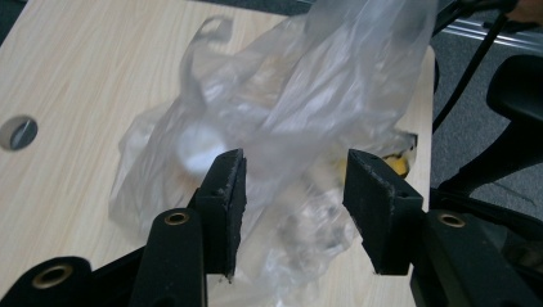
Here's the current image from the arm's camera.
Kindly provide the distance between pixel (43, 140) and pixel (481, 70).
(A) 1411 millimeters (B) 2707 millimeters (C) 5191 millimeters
(A) 1411 millimeters
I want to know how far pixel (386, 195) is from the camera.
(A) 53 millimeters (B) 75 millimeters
(B) 75 millimeters
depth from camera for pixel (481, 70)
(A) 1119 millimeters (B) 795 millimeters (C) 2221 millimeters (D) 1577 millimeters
(A) 1119 millimeters
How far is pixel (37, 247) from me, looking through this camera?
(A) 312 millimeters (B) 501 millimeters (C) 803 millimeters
(A) 312 millimeters
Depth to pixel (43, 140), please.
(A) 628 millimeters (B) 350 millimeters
(B) 350 millimeters
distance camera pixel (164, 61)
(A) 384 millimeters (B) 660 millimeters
(A) 384 millimeters
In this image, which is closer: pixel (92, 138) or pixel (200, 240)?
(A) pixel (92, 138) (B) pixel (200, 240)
(B) pixel (200, 240)
